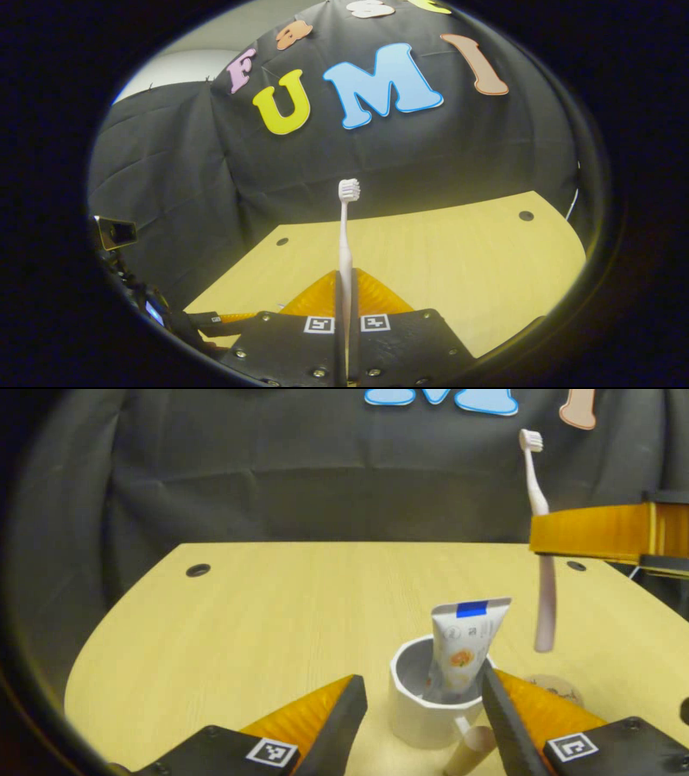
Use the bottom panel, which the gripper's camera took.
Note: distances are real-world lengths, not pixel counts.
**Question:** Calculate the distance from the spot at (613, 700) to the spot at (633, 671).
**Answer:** 8.9 cm

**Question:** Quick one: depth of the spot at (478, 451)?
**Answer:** 51.9 cm

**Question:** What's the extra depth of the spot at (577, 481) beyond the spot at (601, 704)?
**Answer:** 27.7 cm

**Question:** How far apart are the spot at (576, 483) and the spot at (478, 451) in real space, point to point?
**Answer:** 28.8 cm

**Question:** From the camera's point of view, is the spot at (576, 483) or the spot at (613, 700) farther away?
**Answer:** the spot at (576, 483)

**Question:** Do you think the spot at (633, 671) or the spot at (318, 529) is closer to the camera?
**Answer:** the spot at (633, 671)

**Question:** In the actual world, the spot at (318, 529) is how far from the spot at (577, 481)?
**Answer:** 68.9 cm

